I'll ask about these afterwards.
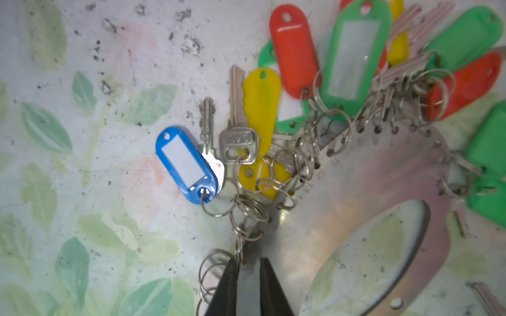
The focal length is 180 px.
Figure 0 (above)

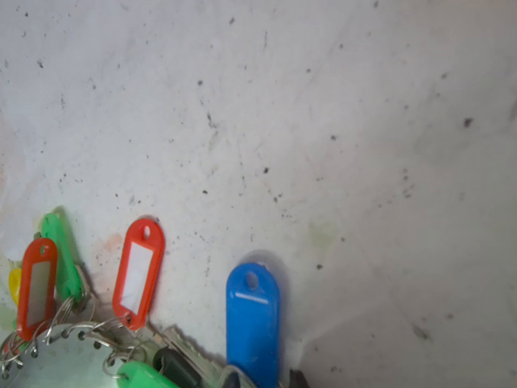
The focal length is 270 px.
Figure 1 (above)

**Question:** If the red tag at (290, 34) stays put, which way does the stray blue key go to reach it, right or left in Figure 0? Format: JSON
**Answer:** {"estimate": "right"}

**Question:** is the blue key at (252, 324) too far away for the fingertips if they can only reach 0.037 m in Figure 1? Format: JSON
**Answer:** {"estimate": false}

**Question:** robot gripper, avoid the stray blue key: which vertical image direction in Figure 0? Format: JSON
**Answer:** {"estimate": "down"}

